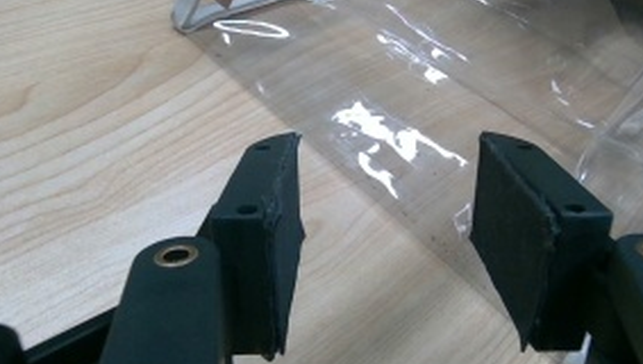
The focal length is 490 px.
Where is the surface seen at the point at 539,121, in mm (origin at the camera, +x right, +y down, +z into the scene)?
(114, -32, 250)

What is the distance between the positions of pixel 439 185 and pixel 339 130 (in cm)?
5.2

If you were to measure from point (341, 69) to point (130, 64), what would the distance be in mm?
103

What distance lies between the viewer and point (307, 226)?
18.8 cm

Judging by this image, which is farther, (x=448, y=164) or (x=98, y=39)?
(x=98, y=39)

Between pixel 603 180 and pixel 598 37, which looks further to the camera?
pixel 598 37

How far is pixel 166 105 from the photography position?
22.6cm

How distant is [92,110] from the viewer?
218 millimetres

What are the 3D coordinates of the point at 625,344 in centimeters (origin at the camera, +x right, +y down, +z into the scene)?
(4.6, 2.4, 7.0)

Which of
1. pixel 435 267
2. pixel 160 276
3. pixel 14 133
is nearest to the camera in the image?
pixel 160 276

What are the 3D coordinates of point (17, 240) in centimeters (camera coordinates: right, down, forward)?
(-10.1, 1.9, 17.1)

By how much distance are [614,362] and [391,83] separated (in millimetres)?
202

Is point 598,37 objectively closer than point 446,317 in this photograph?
No

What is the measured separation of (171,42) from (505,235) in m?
0.216

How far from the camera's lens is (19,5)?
0.266 meters

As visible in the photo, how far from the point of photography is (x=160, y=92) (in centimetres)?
23.1

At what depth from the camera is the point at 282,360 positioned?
0.151 m

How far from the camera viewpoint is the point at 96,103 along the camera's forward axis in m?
0.221

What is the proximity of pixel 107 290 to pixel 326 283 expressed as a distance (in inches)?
2.77

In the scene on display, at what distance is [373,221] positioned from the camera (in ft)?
0.632

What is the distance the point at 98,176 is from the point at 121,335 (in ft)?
0.479

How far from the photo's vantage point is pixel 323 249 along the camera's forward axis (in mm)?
182

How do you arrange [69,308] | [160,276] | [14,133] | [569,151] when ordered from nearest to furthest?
[160,276] → [69,308] → [14,133] → [569,151]
